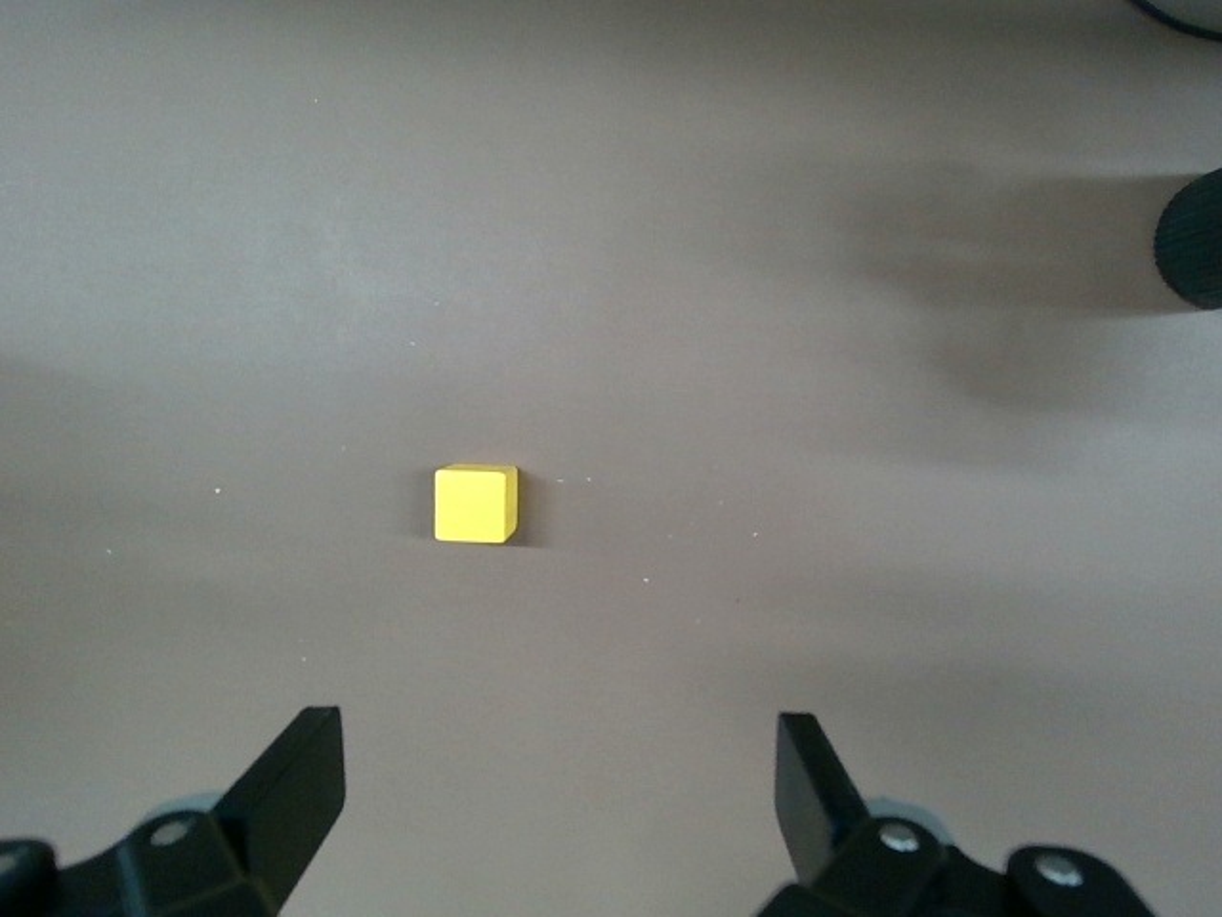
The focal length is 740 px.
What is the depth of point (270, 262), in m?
0.547
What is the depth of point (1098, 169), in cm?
52.1
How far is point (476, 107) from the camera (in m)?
0.531
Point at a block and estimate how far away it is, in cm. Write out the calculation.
Position in the image: (474, 505)
Opposite edges: (475, 542), (478, 464)
Size in pixels = √((478 − 475)² + (542 − 464)²) = 78 px
Real size ≈ 5.3 cm
Distance from the camera = focal length × real size ÷ size in pixels = 740 × 5.3 ÷ 78 = 50.3 cm
